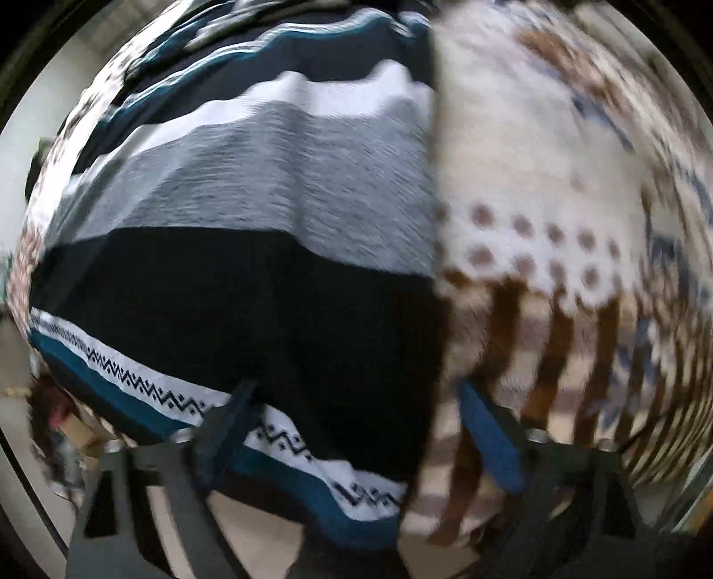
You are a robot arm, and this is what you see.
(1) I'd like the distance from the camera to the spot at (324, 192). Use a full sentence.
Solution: The camera is separated from the spot at (324, 192) by 11.6 cm.
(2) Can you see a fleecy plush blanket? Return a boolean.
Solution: True
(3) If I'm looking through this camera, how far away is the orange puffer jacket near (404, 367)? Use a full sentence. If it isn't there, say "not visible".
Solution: not visible
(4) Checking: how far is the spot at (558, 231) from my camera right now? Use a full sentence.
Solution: The spot at (558, 231) has a depth from the camera of 11.1 cm.
